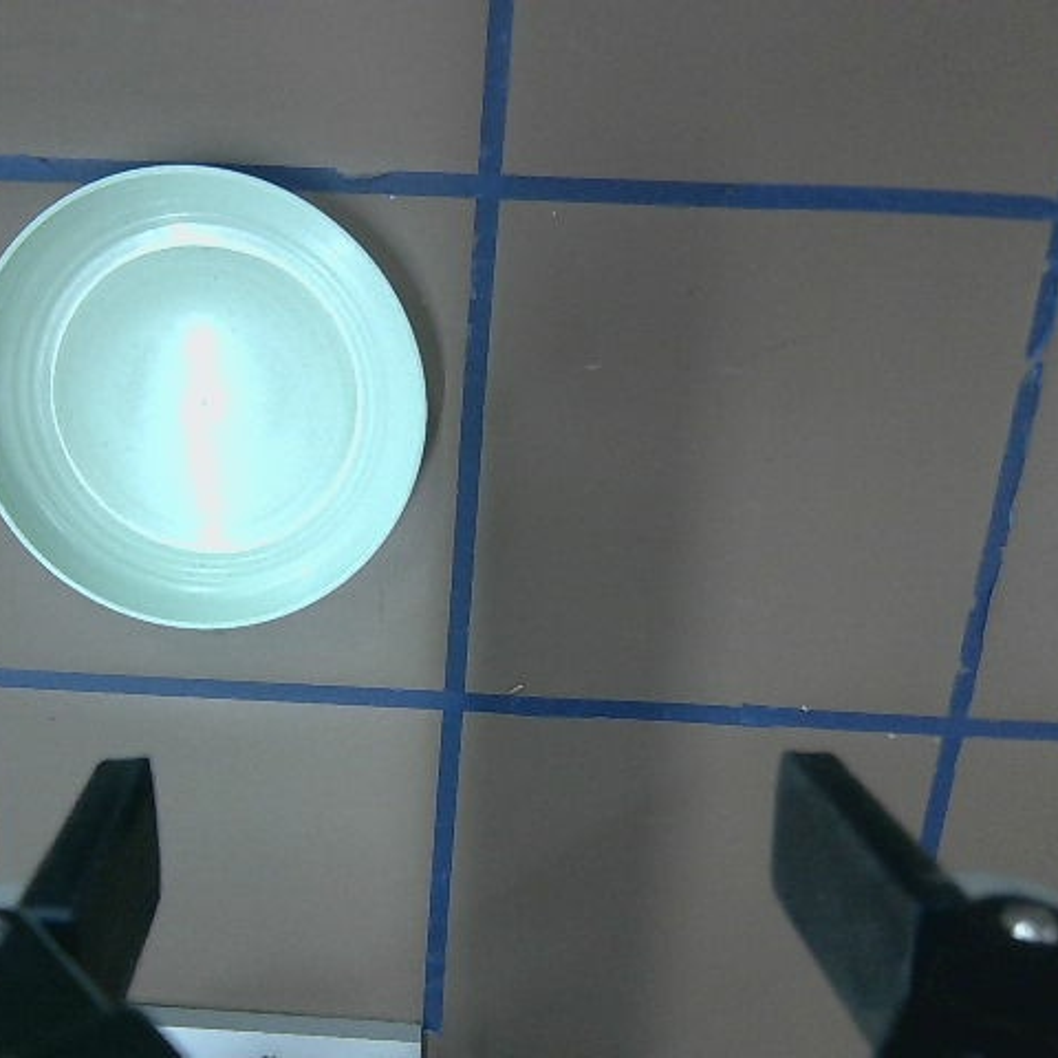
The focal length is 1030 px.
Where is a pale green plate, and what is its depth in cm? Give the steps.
Pixel: (192, 386)
Endpoints: (193, 166), (193, 627)
Size in the image = 627 − 166 = 461 px
Actual size ≈ 19.7 cm
Distance from the camera = focal length × actual size ÷ size in the image = 1030 × 19.7 ÷ 461 = 44.0 cm
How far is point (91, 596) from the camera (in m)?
0.460
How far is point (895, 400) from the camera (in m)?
0.447
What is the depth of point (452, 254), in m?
0.438
